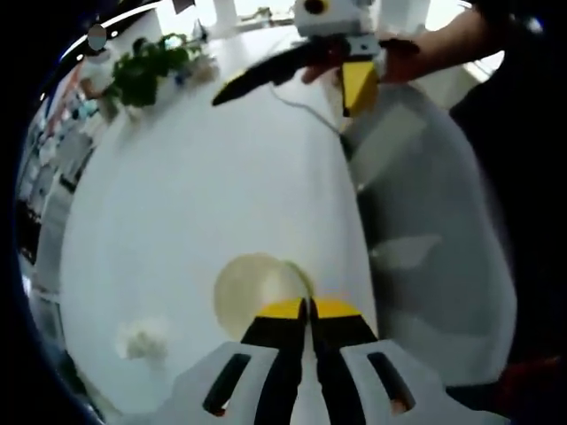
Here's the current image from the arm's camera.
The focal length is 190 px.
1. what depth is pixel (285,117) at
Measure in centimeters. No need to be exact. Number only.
37
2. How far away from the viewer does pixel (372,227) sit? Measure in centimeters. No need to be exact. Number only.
28
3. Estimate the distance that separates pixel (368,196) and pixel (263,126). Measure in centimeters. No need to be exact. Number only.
26
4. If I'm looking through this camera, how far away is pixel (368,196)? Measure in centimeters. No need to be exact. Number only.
30
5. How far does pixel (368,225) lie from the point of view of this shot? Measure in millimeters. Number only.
285
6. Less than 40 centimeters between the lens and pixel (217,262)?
Yes
